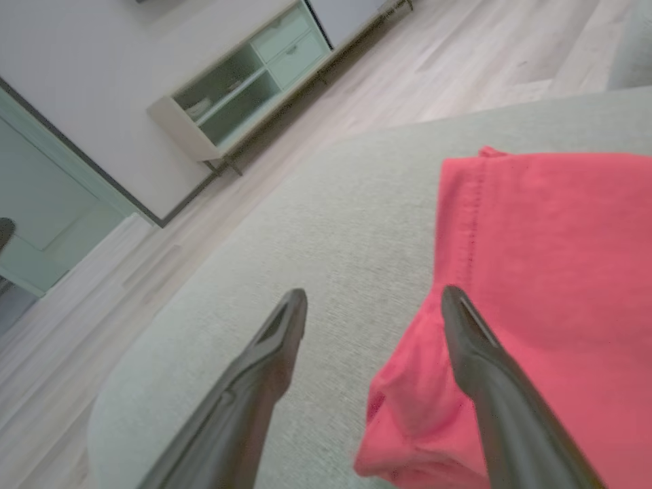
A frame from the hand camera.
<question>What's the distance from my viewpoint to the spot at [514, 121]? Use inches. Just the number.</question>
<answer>10.6</answer>
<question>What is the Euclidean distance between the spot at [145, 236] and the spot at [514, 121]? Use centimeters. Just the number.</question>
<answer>237.1</answer>
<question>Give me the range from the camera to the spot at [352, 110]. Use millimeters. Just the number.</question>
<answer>1733</answer>
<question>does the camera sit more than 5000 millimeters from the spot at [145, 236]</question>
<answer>No</answer>
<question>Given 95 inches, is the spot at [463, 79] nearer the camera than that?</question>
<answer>Yes</answer>
